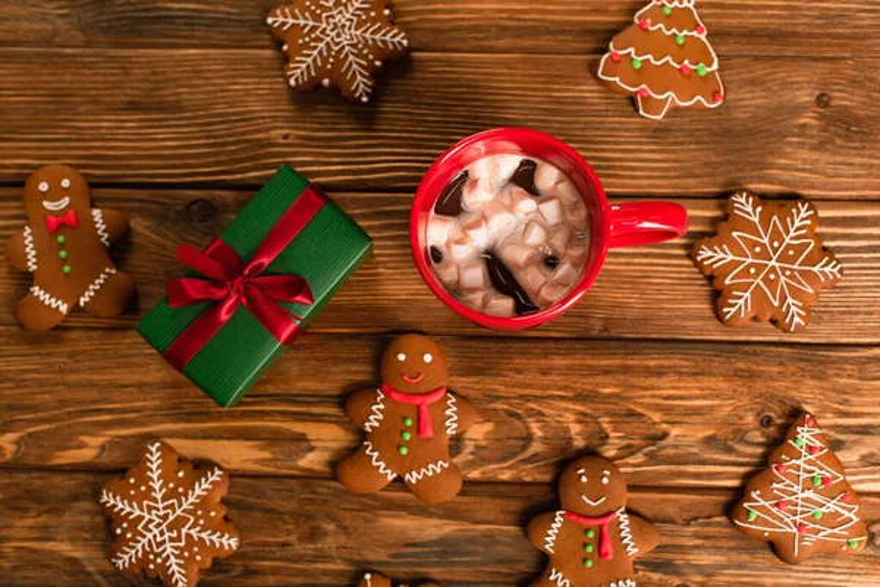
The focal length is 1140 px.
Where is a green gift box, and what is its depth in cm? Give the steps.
Pixel: (255, 286)
Opposite edges: (179, 369), (332, 201)
Size in pixels = √((332 - 179)² + (369 - 201)²) = 227 px
True size ≈ 10.3 cm
Distance from the camera = focal length × true size / size in pixels = 1140 × 10.3 / 227 = 51.7 cm
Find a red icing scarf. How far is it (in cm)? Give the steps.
Pixel: (421, 407)
Opposite edges: (383, 383), (433, 424)
Size in pixels = √((433 - 383)² + (424 - 383)²) = 65 px
True size ≈ 3.1 cm
Distance from the camera = focal length × true size / size in pixels = 1140 × 3.1 / 65 = 54.4 cm
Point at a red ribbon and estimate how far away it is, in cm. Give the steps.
Pixel: (242, 285)
Opposite edges: (163, 354), (326, 201)
Size in pixels = √((326 - 163)² + (354 - 201)²) = 224 px
True size ≈ 10.1 cm
Distance from the camera = focal length × true size / size in pixels = 1140 × 10.1 / 224 = 51.4 cm
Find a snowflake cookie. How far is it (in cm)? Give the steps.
Pixel: (767, 261)
Opposite edges: (723, 222), (810, 303)
Size in pixels = √((810 - 723)² + (303 - 222)²) = 119 px
True size ≈ 5.7 cm
Distance from the camera = focal length × true size / size in pixels = 1140 × 5.7 / 119 = 54.6 cm
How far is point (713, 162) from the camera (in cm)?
56.0
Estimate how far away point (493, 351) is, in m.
0.557
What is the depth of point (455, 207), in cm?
50.6
